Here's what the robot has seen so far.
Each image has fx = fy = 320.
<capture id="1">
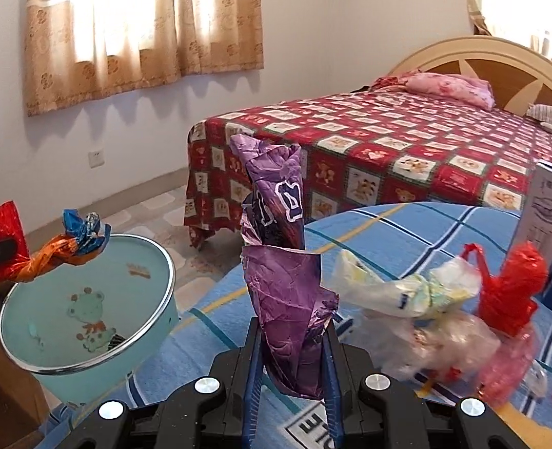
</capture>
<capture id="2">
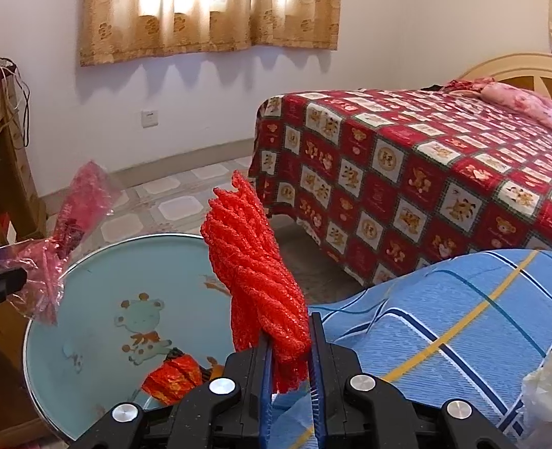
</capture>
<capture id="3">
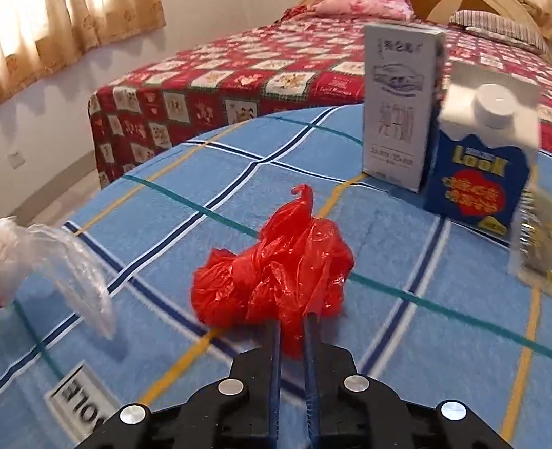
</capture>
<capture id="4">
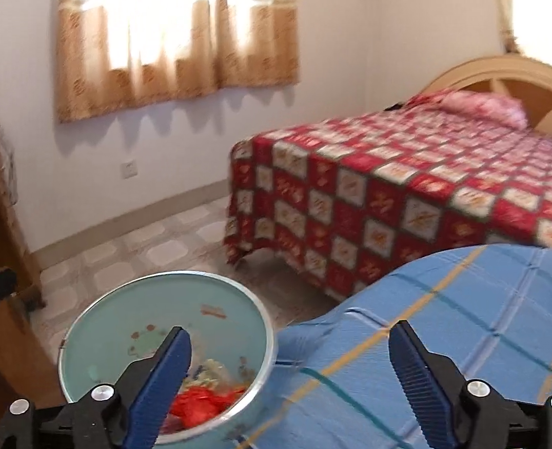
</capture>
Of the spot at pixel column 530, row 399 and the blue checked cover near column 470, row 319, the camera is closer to the spot at pixel column 530, row 399.
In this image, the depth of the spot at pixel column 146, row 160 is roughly 1.7 m.
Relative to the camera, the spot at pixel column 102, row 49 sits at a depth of 1.2 m.
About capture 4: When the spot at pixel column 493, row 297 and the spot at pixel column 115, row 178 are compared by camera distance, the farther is the spot at pixel column 115, row 178.
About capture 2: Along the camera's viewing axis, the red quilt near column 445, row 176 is 0.6 m out.
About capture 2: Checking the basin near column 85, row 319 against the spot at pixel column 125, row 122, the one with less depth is the basin near column 85, row 319.
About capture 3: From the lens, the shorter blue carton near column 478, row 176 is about 0.2 m away.
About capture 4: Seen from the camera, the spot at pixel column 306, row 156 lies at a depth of 0.9 m.
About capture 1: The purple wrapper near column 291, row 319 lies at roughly 0.1 m from the camera.
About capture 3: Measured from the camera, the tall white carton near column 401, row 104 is 0.2 m away.
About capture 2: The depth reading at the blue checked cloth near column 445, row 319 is 0.2 m.
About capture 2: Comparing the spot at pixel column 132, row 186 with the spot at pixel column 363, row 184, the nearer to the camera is the spot at pixel column 363, row 184.
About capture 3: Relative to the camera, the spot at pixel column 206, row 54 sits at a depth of 0.9 m.
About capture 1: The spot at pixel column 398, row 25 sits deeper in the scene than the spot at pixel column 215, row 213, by 1.0 m.
